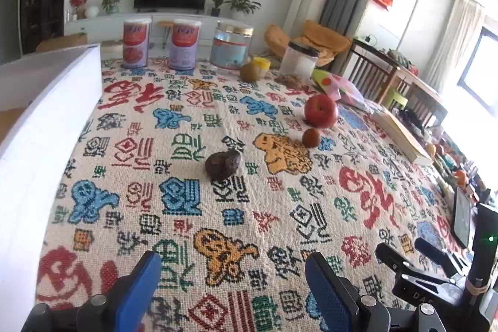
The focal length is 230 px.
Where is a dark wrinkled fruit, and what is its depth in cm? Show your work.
Location: (221, 166)
Opposite edges: (205, 169), (240, 161)
Size in the image = sqrt((240 - 205)^2 + (169 - 161)^2) = 36 px
Physical size ≈ 4.0 cm
Depth = focal length * physical size / size in the image = 230 * 4.0 / 36 = 25.6 cm
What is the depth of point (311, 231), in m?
0.24
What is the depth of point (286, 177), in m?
0.29
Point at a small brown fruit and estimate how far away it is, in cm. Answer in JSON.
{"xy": [312, 136], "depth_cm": 33.5}
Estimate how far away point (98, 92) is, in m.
0.32
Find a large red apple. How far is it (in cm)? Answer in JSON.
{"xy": [320, 110], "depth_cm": 37.2}
